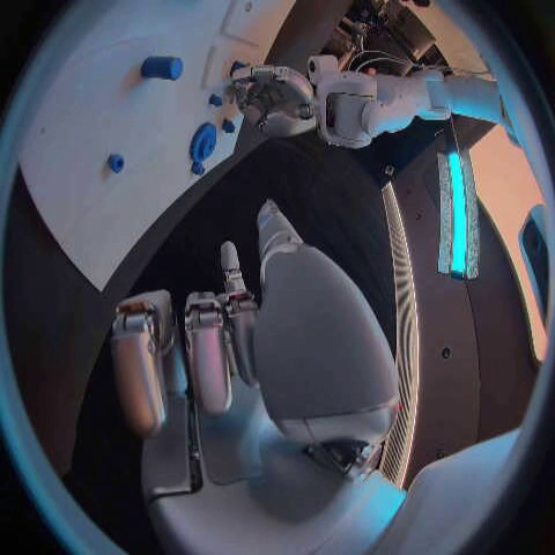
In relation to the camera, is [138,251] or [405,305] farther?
[405,305]

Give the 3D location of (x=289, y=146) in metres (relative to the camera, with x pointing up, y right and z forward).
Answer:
(1.019, 0.160, 1.313)

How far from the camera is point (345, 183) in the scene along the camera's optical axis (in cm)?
159.8

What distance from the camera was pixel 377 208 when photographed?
190.4 cm

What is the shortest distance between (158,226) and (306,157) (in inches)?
60.64

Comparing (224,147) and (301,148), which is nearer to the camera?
(224,147)

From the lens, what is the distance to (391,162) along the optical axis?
87.73 inches

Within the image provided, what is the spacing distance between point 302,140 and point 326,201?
30.87 inches

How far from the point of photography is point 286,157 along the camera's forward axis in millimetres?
1195

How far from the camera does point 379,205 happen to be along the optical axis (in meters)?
2.041

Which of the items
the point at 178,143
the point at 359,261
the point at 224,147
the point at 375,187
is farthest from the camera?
the point at 375,187

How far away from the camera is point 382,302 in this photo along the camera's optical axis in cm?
115.7

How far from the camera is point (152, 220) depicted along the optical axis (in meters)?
0.205

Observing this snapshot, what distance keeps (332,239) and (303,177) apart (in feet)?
1.646

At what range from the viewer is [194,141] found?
19.3cm

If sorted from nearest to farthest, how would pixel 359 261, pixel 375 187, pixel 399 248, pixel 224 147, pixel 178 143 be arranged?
pixel 178 143, pixel 224 147, pixel 359 261, pixel 399 248, pixel 375 187

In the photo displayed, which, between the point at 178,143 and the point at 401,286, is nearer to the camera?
the point at 178,143

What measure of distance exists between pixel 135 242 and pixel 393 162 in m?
3.701

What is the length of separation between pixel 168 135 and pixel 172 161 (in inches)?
1.65

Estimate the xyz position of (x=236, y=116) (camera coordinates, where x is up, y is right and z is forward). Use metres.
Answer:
(0.269, -0.076, 0.255)

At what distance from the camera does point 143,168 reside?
13.3 centimetres

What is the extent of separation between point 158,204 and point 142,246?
0.234ft

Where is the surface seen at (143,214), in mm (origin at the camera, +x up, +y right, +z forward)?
(75, -192, 179)
